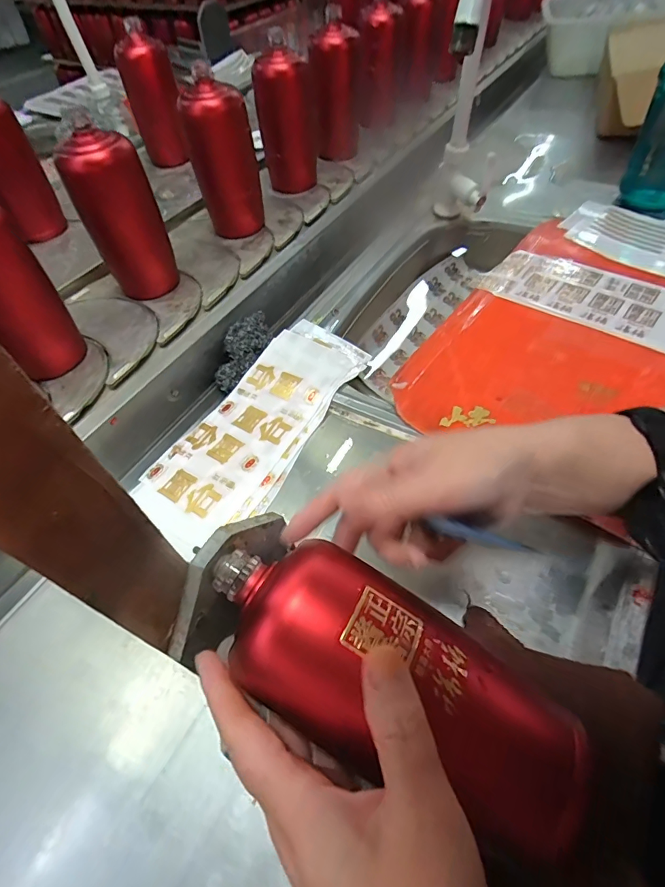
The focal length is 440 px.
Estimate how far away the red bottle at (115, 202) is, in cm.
50.6
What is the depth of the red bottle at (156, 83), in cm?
73.7
